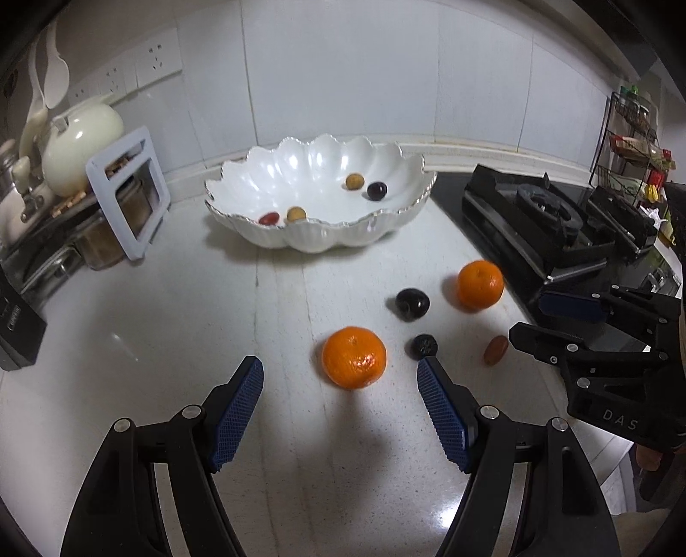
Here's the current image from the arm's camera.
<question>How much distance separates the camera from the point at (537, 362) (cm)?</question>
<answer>18.5 centimeters.</answer>
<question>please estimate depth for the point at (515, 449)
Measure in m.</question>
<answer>0.054 meters.</answer>
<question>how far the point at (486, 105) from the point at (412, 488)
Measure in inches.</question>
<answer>25.0 inches.</answer>
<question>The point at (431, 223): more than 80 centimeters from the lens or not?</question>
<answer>No.</answer>
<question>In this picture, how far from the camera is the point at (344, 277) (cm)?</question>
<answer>26.3 centimeters.</answer>
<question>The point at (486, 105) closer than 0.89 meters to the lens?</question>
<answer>Yes.</answer>
